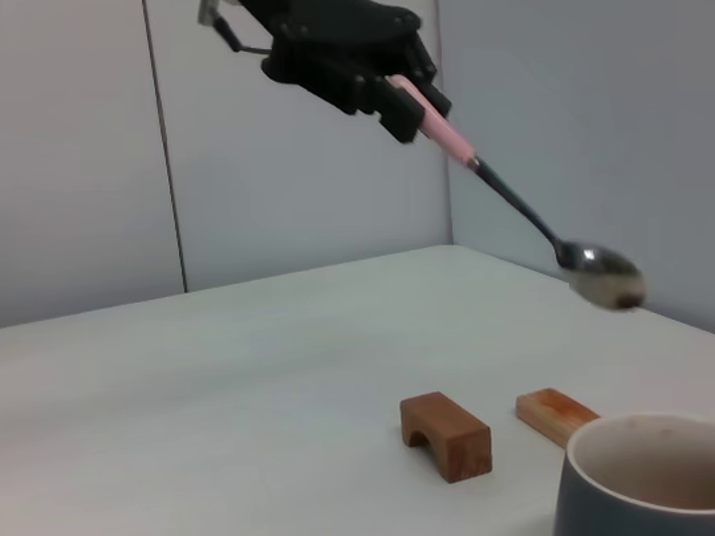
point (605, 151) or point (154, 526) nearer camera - point (154, 526)
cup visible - yes
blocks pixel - (453, 437)
